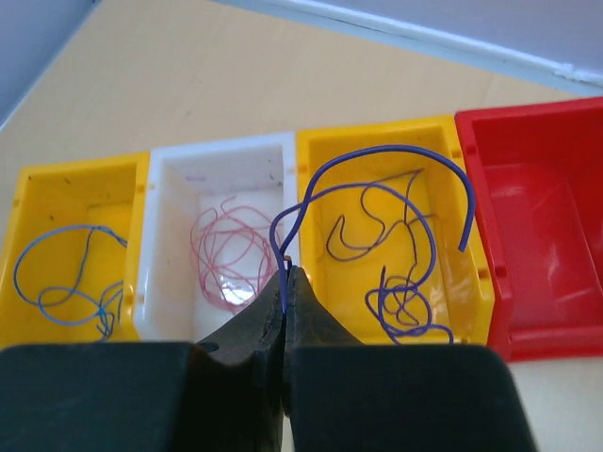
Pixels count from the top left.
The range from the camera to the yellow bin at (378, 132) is 283mm.
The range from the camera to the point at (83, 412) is 30mm.
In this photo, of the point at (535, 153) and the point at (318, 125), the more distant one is the point at (318, 125).
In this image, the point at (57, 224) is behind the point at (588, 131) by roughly 56mm.
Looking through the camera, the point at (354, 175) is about 340mm away.
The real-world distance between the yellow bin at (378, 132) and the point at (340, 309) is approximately 147mm.
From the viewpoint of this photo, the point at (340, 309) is 315mm away.
